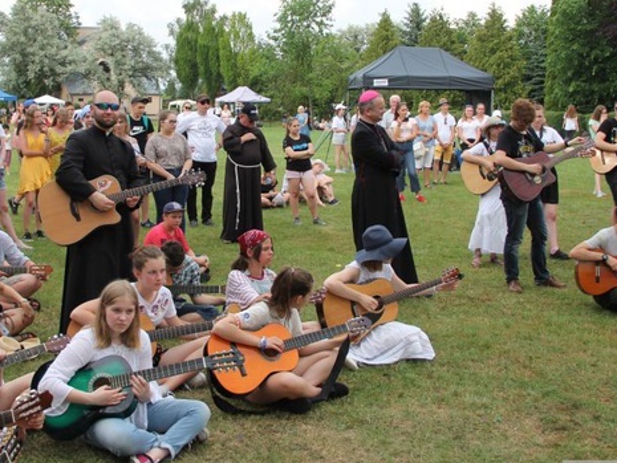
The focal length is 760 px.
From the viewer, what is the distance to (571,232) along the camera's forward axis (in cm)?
1099

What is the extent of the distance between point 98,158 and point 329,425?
2.78 m

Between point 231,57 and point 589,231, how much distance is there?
224 feet

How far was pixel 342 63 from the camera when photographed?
51.6 m

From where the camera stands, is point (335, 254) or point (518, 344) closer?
point (518, 344)

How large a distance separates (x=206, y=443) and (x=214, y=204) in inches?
363

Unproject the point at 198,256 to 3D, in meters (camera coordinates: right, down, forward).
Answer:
(-1.24, 0.28, 8.44)

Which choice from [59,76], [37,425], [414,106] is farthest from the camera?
[59,76]

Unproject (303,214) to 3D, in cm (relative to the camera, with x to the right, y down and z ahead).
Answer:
(-10, -29, 1271)

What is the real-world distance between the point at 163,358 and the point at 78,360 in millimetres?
1293

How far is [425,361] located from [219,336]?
176 centimetres

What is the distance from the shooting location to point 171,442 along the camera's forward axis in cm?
430

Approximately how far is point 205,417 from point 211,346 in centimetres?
60

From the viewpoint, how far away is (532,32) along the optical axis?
61.9 meters

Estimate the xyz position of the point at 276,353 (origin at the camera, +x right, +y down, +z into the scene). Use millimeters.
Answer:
(-212, 795, 4980)

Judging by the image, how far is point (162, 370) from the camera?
171 inches

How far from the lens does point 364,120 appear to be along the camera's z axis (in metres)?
7.20

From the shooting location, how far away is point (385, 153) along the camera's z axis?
714 cm

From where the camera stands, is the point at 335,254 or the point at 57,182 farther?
the point at 335,254

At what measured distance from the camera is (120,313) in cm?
417

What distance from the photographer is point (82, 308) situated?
5063mm

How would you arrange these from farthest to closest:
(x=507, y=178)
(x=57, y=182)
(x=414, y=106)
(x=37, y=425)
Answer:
(x=414, y=106)
(x=507, y=178)
(x=57, y=182)
(x=37, y=425)
